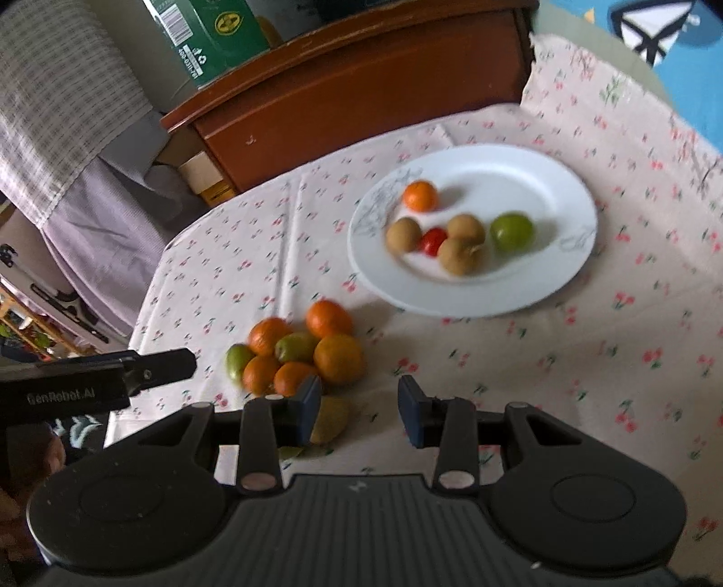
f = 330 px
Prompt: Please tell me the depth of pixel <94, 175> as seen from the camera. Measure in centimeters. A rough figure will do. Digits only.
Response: 45

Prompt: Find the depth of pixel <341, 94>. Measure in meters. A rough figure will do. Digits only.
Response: 0.35

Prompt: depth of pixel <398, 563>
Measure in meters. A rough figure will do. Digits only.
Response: 0.04

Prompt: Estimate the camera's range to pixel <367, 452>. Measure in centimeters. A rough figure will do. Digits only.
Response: 18

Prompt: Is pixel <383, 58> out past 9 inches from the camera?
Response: yep

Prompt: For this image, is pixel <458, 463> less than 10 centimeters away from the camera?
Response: yep

